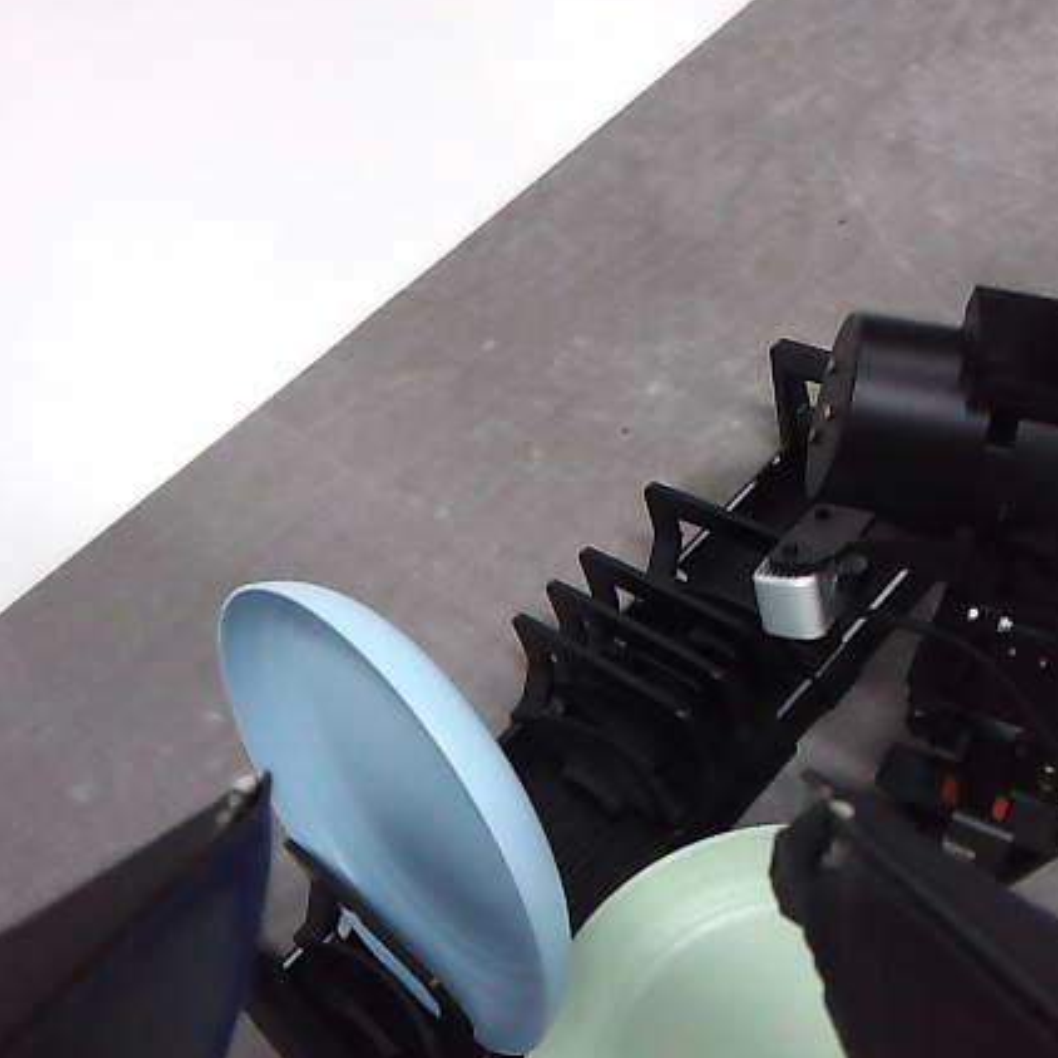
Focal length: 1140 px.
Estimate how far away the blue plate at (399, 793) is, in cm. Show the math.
Physical size: about 18.9 cm
Opposite edges: (229, 603), (565, 971)
Apparent size = sqrt((565 - 229)^2 + (971 - 603)^2) = 498 px
Depth = focal length * physical size / apparent size = 1140 * 18.9 / 498 = 43.3 cm
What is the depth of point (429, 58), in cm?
83.7
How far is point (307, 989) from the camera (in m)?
0.489
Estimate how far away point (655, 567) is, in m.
0.552
